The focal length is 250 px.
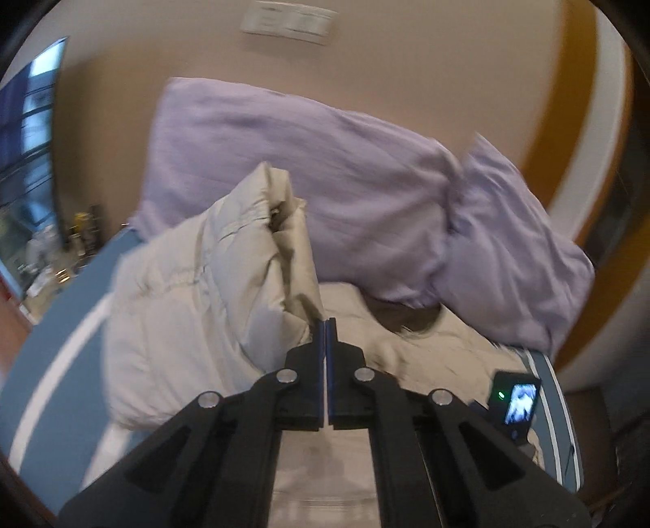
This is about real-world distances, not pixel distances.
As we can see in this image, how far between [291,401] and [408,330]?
41.4 centimetres

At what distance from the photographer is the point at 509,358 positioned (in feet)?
1.453

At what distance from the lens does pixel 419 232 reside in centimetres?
44.4

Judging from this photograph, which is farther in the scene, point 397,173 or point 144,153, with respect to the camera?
point 144,153

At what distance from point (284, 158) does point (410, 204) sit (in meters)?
0.226

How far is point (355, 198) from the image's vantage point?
0.390 m

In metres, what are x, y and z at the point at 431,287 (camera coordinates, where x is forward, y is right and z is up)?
(0.493, 0.224, -0.047)

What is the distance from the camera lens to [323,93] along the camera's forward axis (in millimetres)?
402

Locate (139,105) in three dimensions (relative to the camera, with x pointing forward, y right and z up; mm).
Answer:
(426, -497, 429)

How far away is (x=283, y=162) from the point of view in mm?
362

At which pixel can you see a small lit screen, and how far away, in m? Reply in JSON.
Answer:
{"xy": [514, 402], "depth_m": 0.142}

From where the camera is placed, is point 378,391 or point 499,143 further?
point 499,143

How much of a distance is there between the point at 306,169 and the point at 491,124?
0.416 m

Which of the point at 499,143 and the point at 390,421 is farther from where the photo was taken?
the point at 499,143

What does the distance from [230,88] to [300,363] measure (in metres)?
0.476

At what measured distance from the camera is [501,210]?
0.401 meters

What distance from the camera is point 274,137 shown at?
0.352 m

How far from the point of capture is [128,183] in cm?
56.3

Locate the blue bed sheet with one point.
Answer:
[53,325]
